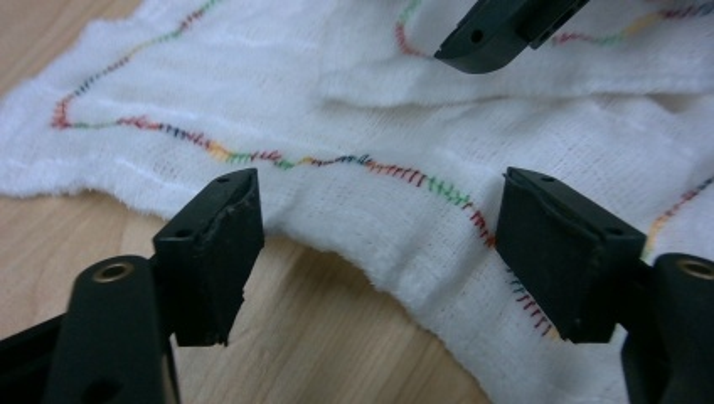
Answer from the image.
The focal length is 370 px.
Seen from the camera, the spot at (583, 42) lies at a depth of 12.0 cm.
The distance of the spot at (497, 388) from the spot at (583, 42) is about 11.2 cm.
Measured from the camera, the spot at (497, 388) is 10.0 cm away.
